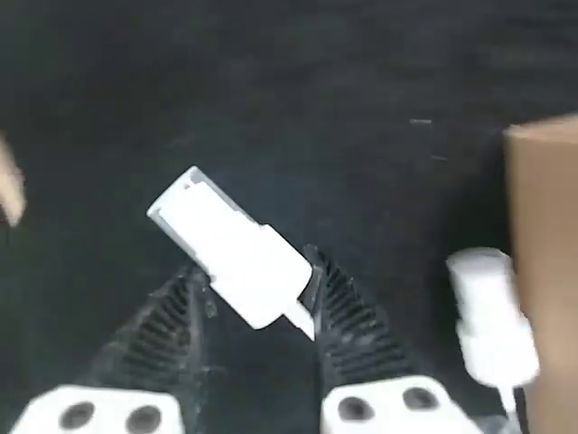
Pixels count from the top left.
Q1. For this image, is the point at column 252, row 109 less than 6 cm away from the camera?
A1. No

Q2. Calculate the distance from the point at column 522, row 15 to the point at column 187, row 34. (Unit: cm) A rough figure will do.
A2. ~10 cm

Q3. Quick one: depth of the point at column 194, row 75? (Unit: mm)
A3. ~120 mm

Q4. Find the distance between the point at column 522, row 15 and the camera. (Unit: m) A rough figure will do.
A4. ~0.12 m

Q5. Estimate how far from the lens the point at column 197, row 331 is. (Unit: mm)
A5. ~97 mm

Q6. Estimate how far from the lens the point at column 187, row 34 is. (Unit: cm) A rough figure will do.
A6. ~12 cm

